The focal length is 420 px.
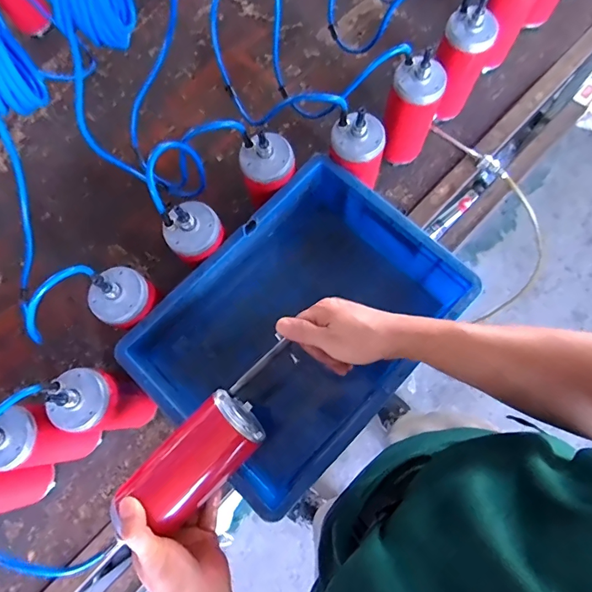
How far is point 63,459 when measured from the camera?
24.19 inches

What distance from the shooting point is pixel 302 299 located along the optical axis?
0.680m

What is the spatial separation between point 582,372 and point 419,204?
0.447 metres

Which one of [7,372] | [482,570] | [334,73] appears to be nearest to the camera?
[482,570]

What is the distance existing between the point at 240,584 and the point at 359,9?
60.22 inches

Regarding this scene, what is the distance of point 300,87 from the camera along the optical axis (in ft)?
2.660

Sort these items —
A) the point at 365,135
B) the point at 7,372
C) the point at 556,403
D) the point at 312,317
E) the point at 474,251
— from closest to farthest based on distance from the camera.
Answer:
1. the point at 556,403
2. the point at 312,317
3. the point at 365,135
4. the point at 7,372
5. the point at 474,251

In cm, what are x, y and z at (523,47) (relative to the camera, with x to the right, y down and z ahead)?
(44.1, -48.2, 81.7)

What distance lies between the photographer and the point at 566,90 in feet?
4.564

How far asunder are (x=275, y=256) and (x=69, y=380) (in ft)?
1.096

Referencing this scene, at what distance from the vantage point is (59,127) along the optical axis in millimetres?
799

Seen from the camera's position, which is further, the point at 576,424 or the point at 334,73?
the point at 334,73

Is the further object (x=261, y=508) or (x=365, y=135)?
(x=365, y=135)

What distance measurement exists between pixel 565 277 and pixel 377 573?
145.5 cm

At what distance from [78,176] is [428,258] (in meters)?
0.637

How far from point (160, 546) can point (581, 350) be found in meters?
0.443

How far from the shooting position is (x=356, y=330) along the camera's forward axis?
1.477 feet

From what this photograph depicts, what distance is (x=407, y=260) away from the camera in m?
0.634

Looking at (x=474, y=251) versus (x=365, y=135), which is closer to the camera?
(x=365, y=135)

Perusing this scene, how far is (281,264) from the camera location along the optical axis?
0.674 m

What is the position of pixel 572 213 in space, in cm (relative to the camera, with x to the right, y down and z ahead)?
(99.9, -29.7, 151.8)

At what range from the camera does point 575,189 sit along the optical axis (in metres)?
1.553

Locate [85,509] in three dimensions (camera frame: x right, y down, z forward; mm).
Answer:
(-314, 317, 626)
